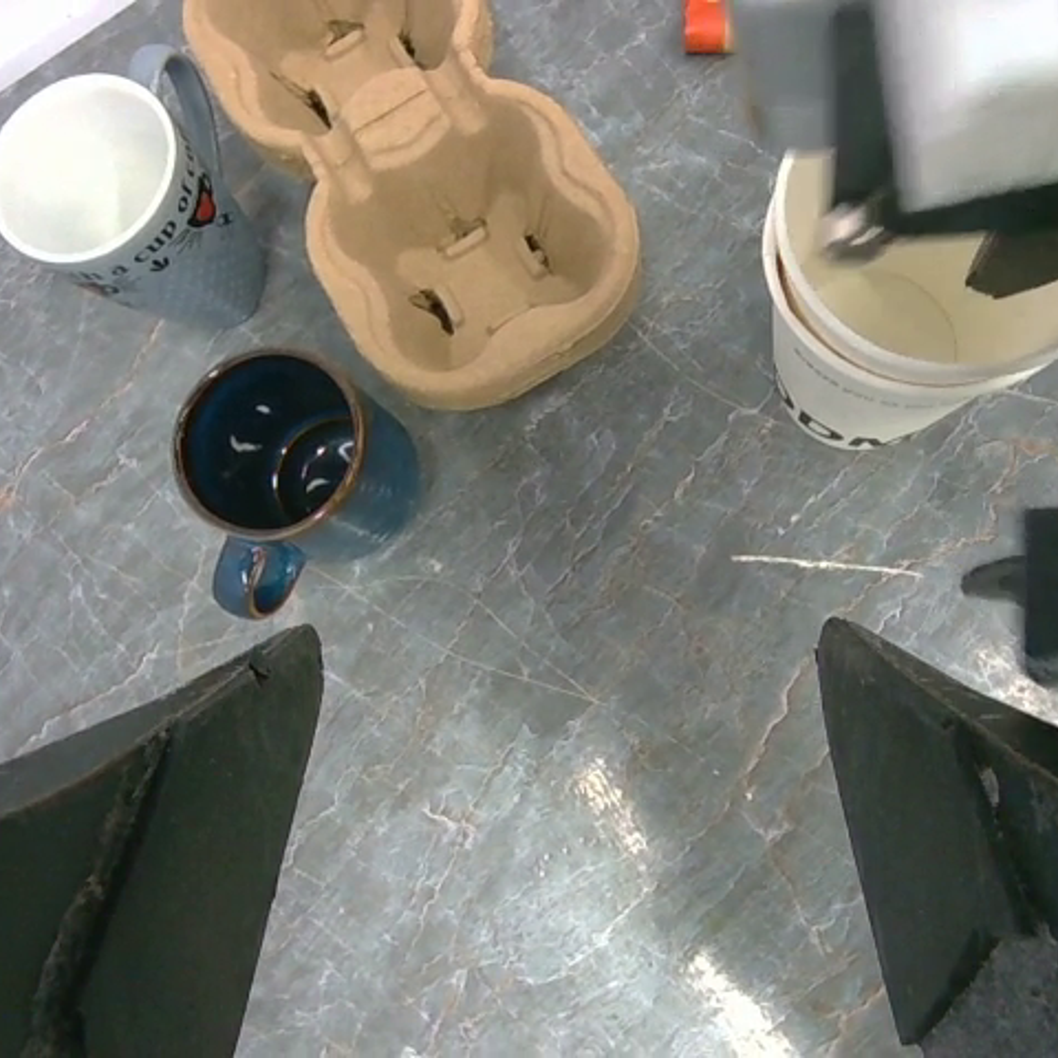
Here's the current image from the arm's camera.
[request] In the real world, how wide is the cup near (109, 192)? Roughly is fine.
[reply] roughly 7 centimeters
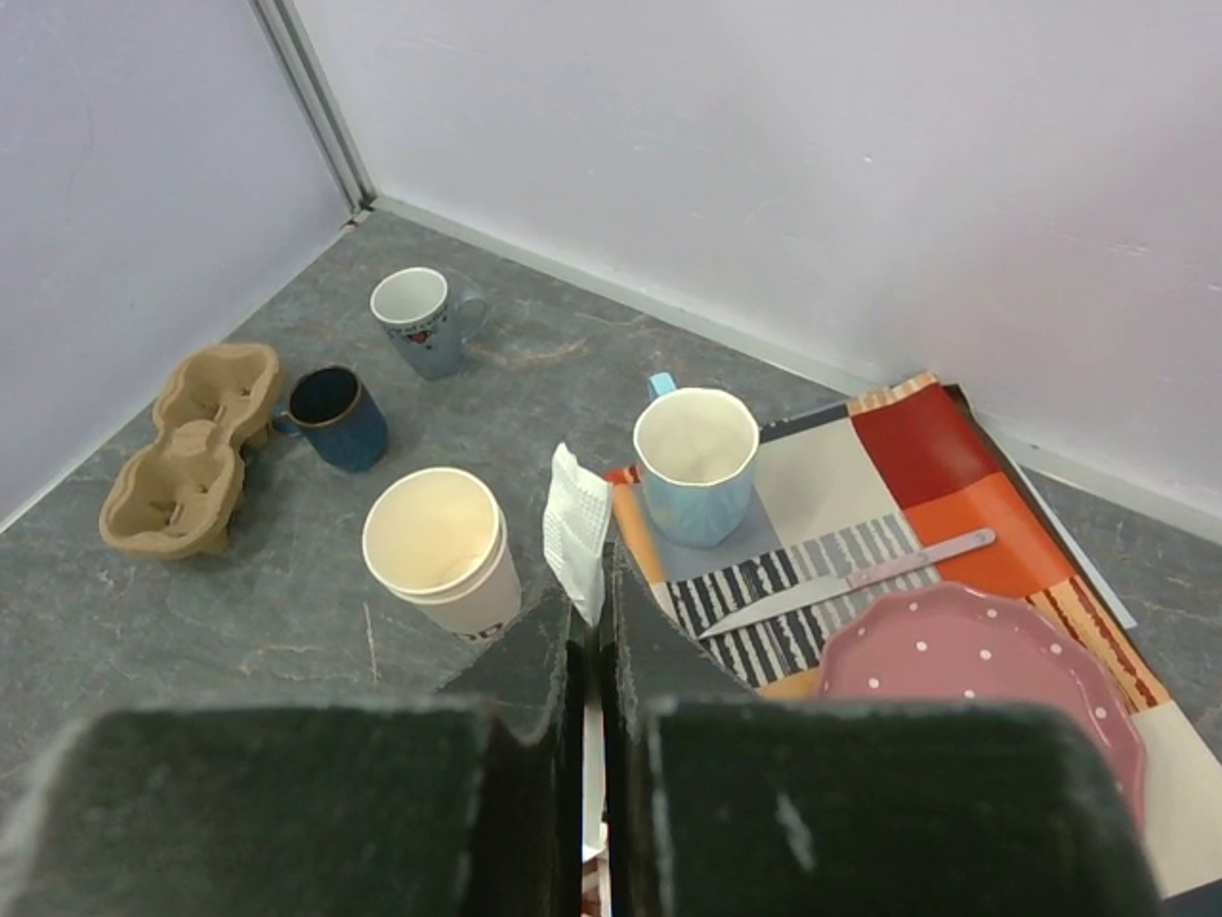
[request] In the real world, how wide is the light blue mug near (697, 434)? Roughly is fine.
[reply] roughly 8 centimeters
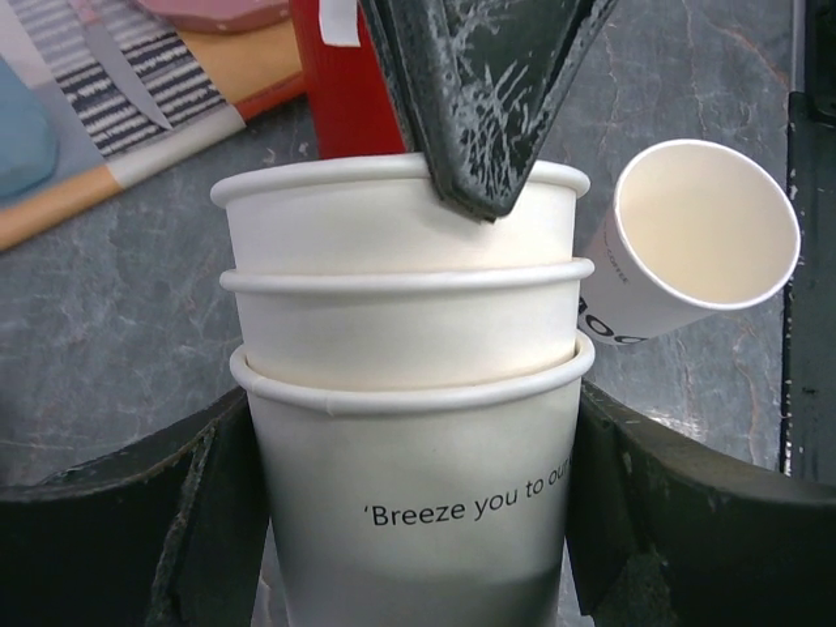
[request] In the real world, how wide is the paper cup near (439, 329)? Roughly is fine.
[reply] roughly 2 centimeters
